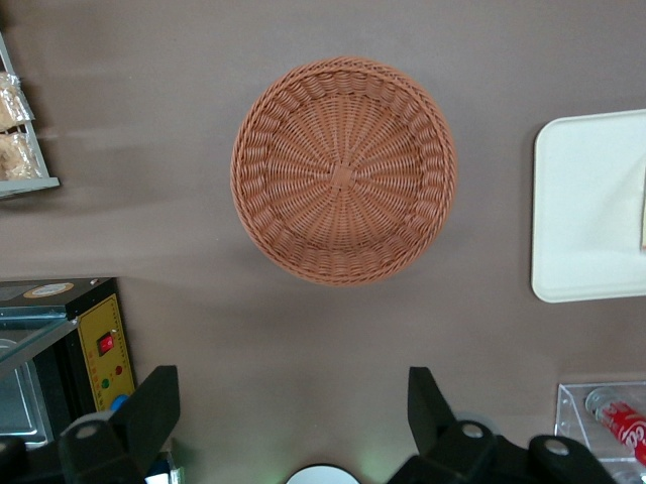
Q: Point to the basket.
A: (343,171)
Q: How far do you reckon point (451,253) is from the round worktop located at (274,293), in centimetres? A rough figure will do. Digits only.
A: Not in this picture.
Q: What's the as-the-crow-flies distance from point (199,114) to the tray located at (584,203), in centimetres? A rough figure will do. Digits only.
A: 56
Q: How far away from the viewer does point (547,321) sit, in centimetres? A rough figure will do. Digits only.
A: 60
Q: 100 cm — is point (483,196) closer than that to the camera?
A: Yes.
